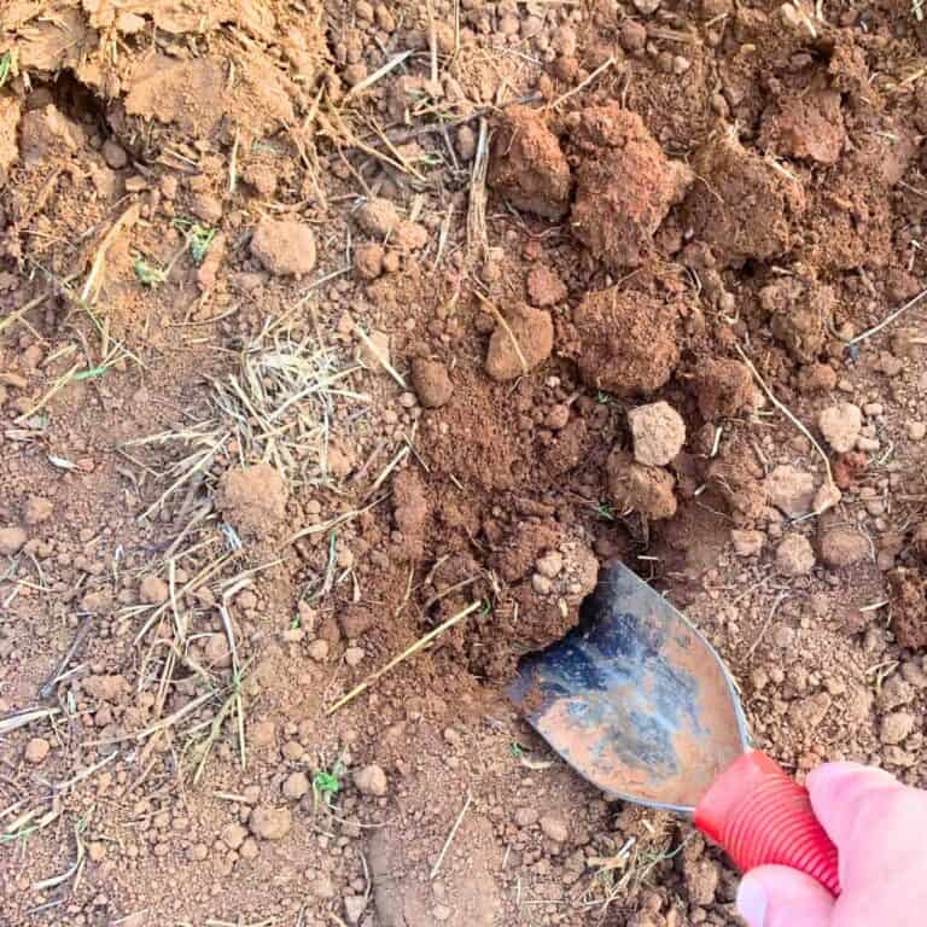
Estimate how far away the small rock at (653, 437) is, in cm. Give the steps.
Opposite edges: (657, 401), (657, 467)
Actual span ≈ 2.4 cm
Span in the image = 467 - 401 = 66 px
Focal length ≈ 1150 px
Depth = focal length × actual span / span in the image = 1150 × 2.4 / 66 = 41.8 cm
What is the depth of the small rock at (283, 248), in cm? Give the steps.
Opposite edges: (249, 248), (316, 248)
Actual span ≈ 2.3 cm
Span in the image = 316 - 249 = 67 px
Depth = focal length × actual span / span in the image = 1150 × 2.3 / 67 = 39.5 cm
